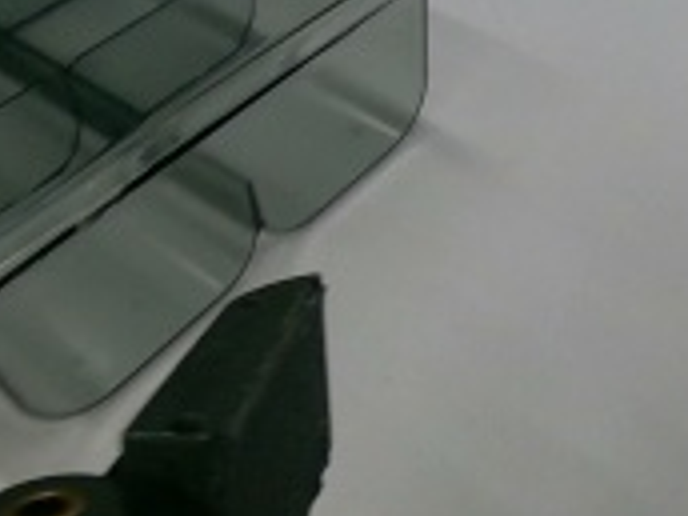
<question>Which of pixel (x=534, y=302) or the box at (x=26, y=102) is the shorter distance from the camera?
A) the box at (x=26, y=102)
B) pixel (x=534, y=302)</question>
<answer>B) pixel (x=534, y=302)</answer>
<question>Which is nearest the camera out of pixel (x=626, y=106) and pixel (x=98, y=222)?
A) pixel (x=626, y=106)
B) pixel (x=98, y=222)</question>
<answer>B) pixel (x=98, y=222)</answer>
<question>Pixel (x=270, y=230) vs pixel (x=530, y=390): how much deeper into the scene is the first?
A) 0.8 cm
B) 2.7 cm
C) 1.4 cm</question>
<answer>B) 2.7 cm</answer>
<question>Say how far pixel (x=534, y=302) is from the box at (x=26, y=102).
A) 14.7 cm
B) 67.1 cm
C) 31.5 cm
D) 143.3 cm</question>
<answer>A) 14.7 cm</answer>
<question>Please tell me the depth of pixel (x=626, y=446) as seen from the camera.
A) 39.8 cm
B) 25.5 cm
C) 16.4 cm</question>
<answer>C) 16.4 cm</answer>
<question>Taking depth into account, what's the distance between pixel (x=626, y=446) and pixel (x=530, y=390)?
A) 2.2 cm
B) 1.2 cm</question>
<answer>A) 2.2 cm</answer>
<question>Quick check: how far is pixel (x=674, y=478) from pixel (x=270, y=230)?
A) 6.1 cm
B) 17.1 cm
C) 10.2 cm
D) 3.6 cm</question>
<answer>C) 10.2 cm</answer>
